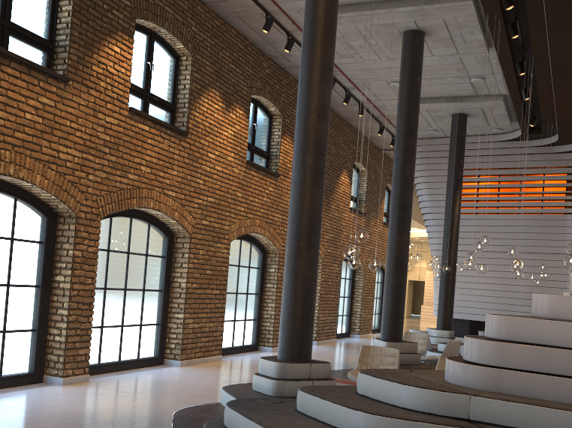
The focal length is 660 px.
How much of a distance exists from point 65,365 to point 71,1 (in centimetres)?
461

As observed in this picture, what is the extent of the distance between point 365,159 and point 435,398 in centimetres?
1632

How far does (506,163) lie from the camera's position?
61.4 ft

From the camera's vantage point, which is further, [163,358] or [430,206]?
[430,206]

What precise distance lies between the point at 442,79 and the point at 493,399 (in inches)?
440

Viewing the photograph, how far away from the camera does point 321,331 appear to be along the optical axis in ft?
56.8

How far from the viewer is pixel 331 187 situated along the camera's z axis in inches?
694

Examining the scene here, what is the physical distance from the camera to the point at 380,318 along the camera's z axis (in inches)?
947

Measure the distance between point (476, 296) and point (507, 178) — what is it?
11.2ft

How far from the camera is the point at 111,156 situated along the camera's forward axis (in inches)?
362

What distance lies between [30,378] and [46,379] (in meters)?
0.23

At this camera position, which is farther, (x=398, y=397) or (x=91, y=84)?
(x=91, y=84)

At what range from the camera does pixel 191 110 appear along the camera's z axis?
11144mm

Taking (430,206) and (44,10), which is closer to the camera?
(44,10)

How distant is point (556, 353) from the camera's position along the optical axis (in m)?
4.36

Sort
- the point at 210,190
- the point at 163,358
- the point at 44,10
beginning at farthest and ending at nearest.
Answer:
the point at 210,190 → the point at 163,358 → the point at 44,10

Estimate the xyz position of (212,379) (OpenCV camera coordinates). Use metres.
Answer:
(-1.12, 2.51, 9.82)

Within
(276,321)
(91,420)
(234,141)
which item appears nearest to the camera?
(91,420)

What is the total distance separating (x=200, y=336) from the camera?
1157cm

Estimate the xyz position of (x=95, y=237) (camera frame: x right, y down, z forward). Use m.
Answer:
(-2.57, 0.33, 8.90)

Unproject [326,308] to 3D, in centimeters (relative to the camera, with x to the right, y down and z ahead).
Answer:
(107, 253, 1760)

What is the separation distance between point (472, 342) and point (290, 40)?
28.7ft

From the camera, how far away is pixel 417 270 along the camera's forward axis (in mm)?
40348
